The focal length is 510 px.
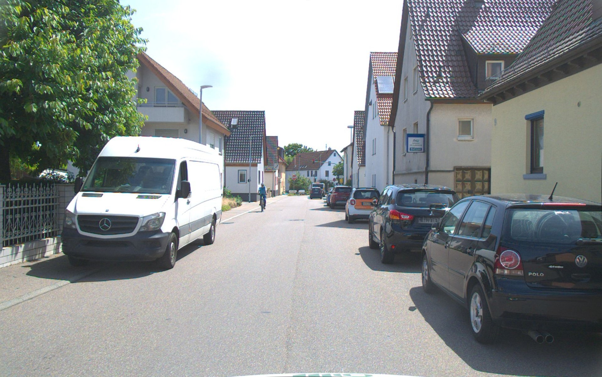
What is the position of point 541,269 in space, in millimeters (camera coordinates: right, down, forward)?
(2189, 740, 4695)

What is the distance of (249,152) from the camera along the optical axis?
54.0 metres

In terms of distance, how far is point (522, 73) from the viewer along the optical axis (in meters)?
11.7

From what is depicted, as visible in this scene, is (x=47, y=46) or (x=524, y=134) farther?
(x=524, y=134)

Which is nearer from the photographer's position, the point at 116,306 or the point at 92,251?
the point at 116,306

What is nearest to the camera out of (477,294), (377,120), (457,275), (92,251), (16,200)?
(477,294)

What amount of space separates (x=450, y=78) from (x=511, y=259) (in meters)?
18.7

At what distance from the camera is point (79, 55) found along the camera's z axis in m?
9.16

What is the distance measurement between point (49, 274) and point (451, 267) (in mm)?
6929

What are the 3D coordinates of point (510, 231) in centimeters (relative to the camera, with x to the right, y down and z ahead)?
(193, 42, 477)

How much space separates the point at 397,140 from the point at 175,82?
17.2 m

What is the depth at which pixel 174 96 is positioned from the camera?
33.8m

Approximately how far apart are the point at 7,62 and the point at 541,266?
807 cm

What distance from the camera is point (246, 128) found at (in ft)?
184

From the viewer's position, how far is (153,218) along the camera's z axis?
9240mm

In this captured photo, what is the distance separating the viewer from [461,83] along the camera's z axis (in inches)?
872

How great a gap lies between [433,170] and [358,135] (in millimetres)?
33156

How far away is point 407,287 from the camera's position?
25.8 feet

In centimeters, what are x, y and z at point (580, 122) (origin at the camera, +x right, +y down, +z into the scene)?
(532, -116, 980)

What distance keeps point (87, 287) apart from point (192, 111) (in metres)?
24.8

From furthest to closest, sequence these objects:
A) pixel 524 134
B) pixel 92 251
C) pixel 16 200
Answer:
pixel 524 134 > pixel 16 200 > pixel 92 251

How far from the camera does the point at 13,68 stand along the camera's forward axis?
26.2 feet

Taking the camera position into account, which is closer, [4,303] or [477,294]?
[477,294]
